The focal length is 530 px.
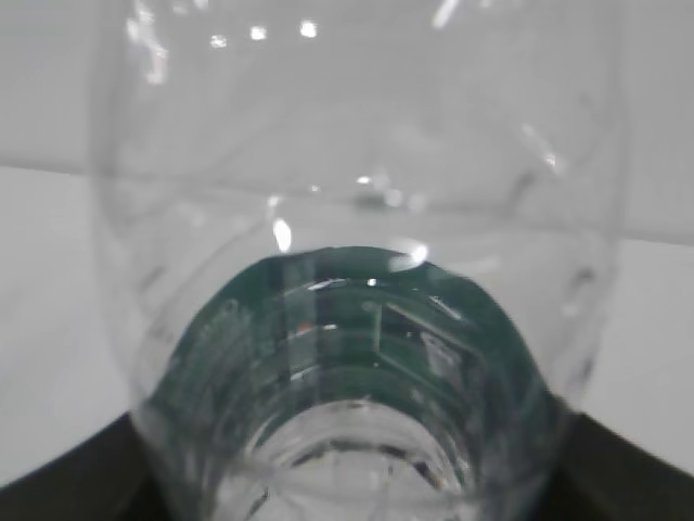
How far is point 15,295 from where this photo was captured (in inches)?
18.03

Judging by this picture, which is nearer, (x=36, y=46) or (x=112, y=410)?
(x=112, y=410)

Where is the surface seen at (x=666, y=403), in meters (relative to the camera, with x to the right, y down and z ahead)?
(0.207, 0.105, 0.351)

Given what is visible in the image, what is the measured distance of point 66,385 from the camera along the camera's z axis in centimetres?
36.9

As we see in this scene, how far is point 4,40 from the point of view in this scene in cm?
61.2

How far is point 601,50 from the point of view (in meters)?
0.46

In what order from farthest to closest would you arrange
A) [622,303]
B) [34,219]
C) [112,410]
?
[34,219]
[622,303]
[112,410]

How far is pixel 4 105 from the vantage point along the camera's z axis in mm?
668

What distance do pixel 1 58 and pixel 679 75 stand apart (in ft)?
2.35

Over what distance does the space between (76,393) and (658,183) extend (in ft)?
1.75

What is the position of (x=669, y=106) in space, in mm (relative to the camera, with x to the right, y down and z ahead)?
(287, -122, 481)

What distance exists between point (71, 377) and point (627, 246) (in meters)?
0.49

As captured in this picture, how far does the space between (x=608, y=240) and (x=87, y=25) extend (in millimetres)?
584

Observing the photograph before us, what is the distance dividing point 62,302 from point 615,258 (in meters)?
0.49

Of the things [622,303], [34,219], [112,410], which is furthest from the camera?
[34,219]

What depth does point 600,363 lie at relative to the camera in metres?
0.38

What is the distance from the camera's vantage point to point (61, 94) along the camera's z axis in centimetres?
63.8

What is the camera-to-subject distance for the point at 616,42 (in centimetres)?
46.3

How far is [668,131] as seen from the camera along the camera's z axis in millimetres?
493

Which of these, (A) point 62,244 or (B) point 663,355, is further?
(A) point 62,244

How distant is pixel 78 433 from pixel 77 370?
0.198 feet

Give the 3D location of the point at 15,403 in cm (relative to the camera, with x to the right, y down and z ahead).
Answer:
(-22.1, 10.6, 35.5)

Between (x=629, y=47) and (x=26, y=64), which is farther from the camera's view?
(x=26, y=64)
